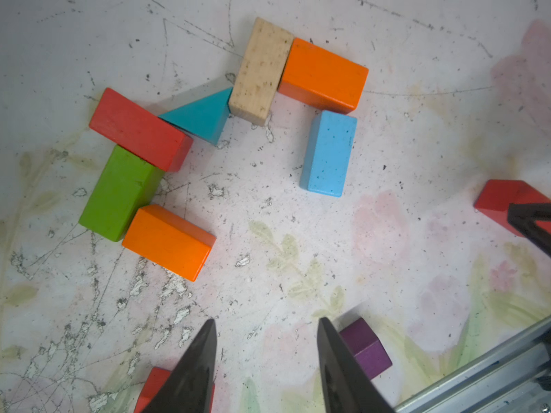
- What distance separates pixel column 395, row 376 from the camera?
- approx. 24.1 centimetres
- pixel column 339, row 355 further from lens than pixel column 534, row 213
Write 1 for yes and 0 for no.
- 0
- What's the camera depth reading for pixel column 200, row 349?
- approx. 7.7 centimetres
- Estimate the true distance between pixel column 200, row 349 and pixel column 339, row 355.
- approx. 4.5 centimetres
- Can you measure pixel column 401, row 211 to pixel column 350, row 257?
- approx. 6.2 centimetres
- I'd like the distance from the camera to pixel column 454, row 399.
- approx. 25.2 centimetres
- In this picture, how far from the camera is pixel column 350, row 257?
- approx. 22.1 centimetres
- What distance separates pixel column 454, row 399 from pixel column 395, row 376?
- approx. 7.2 centimetres
